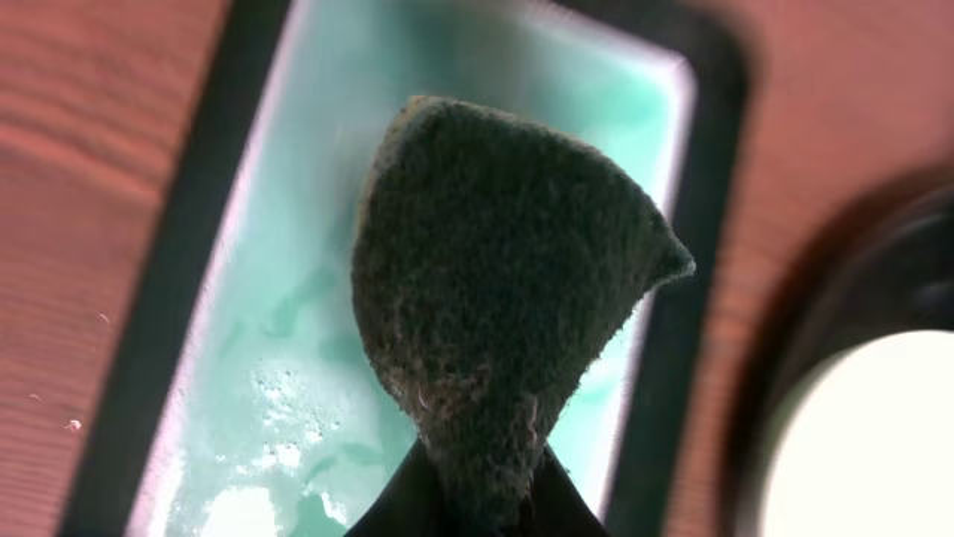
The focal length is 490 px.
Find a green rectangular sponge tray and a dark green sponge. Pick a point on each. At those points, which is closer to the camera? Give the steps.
Green rectangular sponge tray: at (286, 433), depth ≈ 17.7 cm
Dark green sponge: at (517, 245), depth ≈ 7.2 cm
Comparison: 7.2 < 17.7
Closer: dark green sponge
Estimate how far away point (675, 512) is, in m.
0.22
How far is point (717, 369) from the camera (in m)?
0.23
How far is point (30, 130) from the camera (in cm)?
16.4
